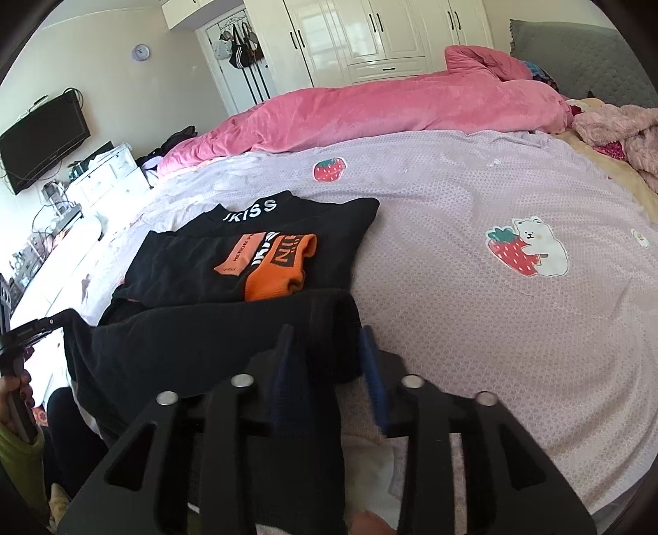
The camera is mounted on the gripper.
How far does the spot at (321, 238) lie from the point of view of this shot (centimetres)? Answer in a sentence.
The spot at (321, 238) lies at roughly 26.3 centimetres from the camera.
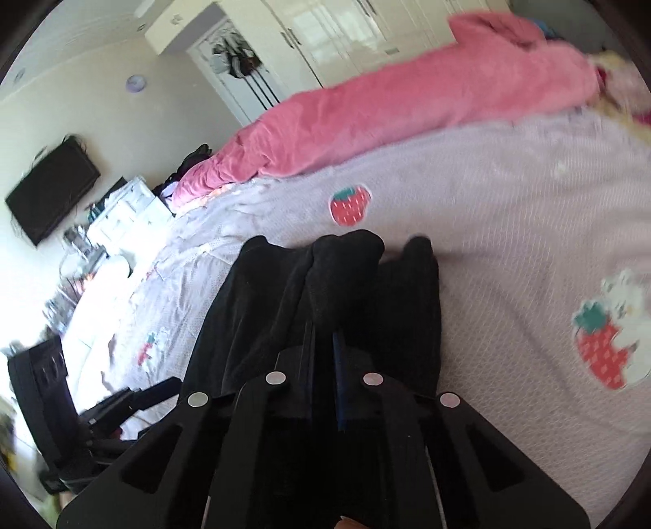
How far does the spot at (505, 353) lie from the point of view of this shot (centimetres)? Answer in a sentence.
The spot at (505, 353) lies at roughly 12.6 centimetres from the camera.
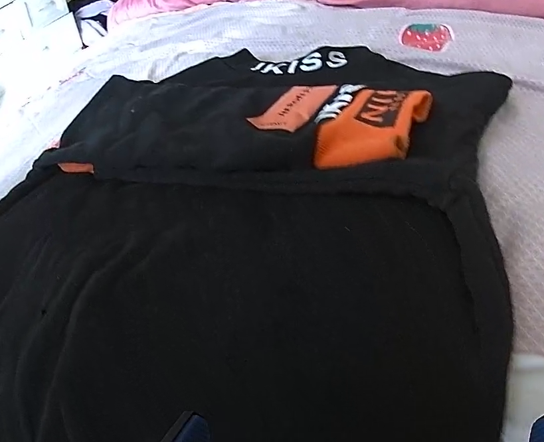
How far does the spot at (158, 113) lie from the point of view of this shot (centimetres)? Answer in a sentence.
The spot at (158, 113) lies at roughly 33.7 centimetres from the camera.
